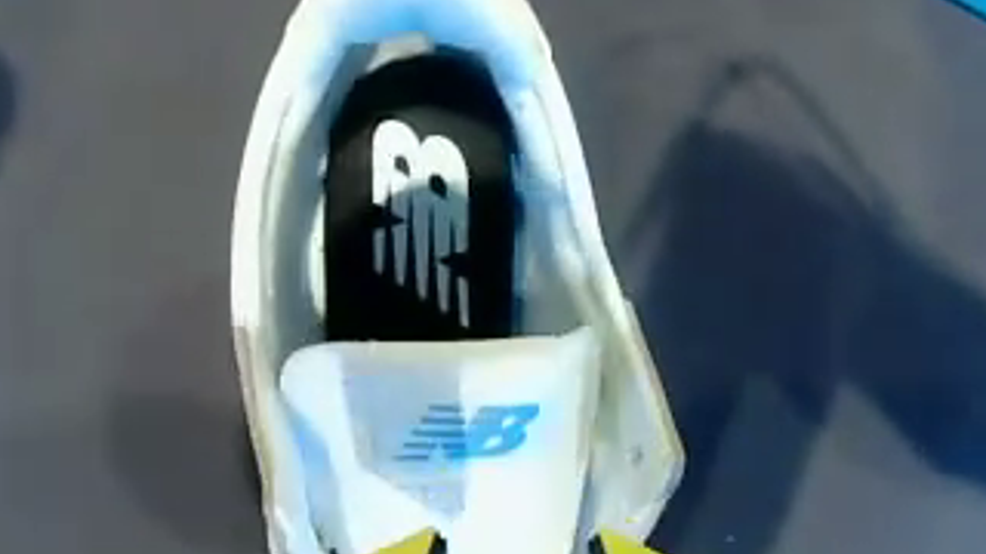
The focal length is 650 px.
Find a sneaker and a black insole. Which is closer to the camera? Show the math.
Sneaker: at (448, 370), depth: about 13.5 cm
Black insole: at (420, 146), depth: about 17.9 cm
Depths: 13.5 < 17.9
Answer: sneaker
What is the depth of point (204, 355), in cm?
21.2
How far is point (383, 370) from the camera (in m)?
0.135
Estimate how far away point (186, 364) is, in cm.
21.1
